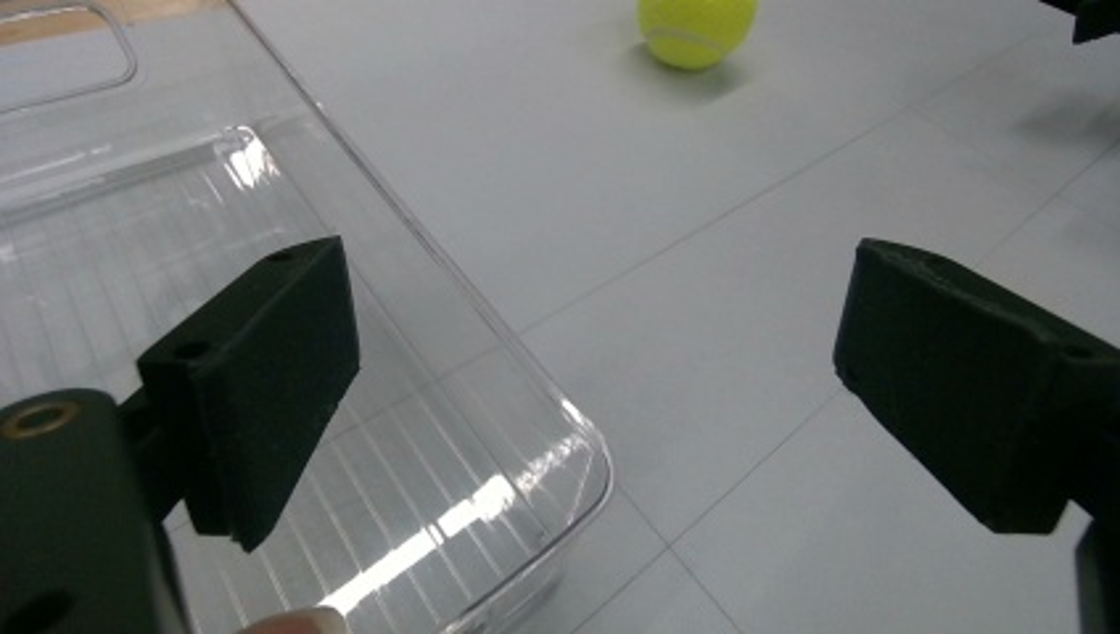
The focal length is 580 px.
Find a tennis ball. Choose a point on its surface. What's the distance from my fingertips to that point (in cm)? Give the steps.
Where the fingertips would meet: pixel (585, 292), depth ~ 10.8 cm
Tennis ball: pixel (693, 30), depth ~ 31.1 cm
Forward = object depth - fingertip depth = 31.1 - 10.8 = 20.3 cm
Right of the fingertips ~ 6.8 cm
Down from the fingertips ~ -15.2 cm
Straight-line distance = sqrt(forward**2 + right**2 + down**2) = sqrt(20.3**2 + 6.8**2 + (-15.2)**2) = 26.3 cm
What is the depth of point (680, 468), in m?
0.195
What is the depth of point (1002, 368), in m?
0.068
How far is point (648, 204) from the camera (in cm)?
27.4
